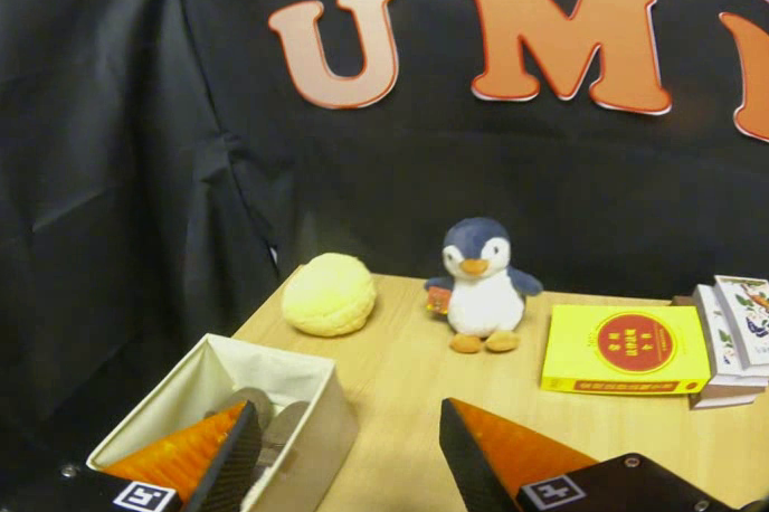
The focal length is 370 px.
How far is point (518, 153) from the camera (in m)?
0.609
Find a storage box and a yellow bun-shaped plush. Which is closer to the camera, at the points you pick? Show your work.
Storage box: pixel (228, 366), depth ≈ 44.8 cm
Yellow bun-shaped plush: pixel (326, 302), depth ≈ 58.8 cm
Comparison: 44.8 < 58.8
Closer: storage box
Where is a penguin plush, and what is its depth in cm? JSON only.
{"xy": [491, 287], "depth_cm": 51.4}
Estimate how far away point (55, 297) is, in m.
0.635
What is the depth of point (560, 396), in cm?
42.5
